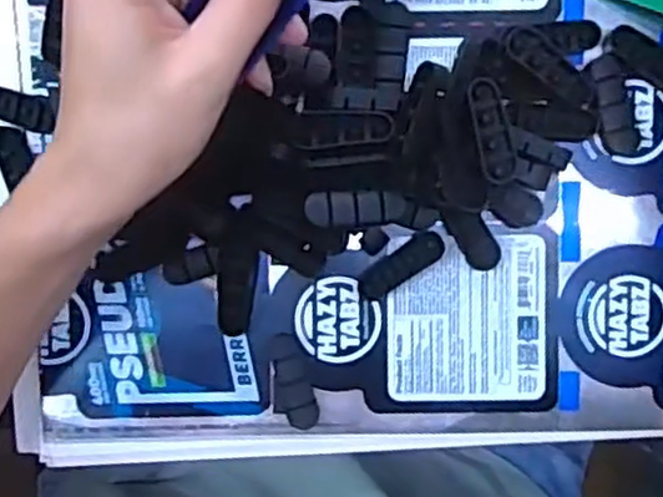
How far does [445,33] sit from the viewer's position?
423 mm

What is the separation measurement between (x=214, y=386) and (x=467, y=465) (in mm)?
232

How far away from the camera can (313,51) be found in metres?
0.398

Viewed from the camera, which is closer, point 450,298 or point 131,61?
point 131,61

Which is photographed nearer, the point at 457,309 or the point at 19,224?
the point at 19,224

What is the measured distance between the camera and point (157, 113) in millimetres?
292

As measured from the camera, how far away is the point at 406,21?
0.414m

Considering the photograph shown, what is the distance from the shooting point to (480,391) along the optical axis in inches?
16.63

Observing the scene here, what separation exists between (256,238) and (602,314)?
17.8 centimetres

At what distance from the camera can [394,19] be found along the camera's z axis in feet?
1.351

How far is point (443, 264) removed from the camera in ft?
1.385

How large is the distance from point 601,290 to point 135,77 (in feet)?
0.838

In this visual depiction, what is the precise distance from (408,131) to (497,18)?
0.251 ft

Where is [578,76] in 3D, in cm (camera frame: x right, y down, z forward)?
(11.7, -8.1, 40.5)

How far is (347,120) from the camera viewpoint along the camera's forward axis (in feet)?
1.301

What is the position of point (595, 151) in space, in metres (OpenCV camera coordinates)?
(0.130, -0.048, 0.422)

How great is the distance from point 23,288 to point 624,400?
0.294 meters

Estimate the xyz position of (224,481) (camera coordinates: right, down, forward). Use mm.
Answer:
(-75, 163, 575)

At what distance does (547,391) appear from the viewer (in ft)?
1.384

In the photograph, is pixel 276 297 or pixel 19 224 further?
pixel 276 297

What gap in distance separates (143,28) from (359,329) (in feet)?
0.626
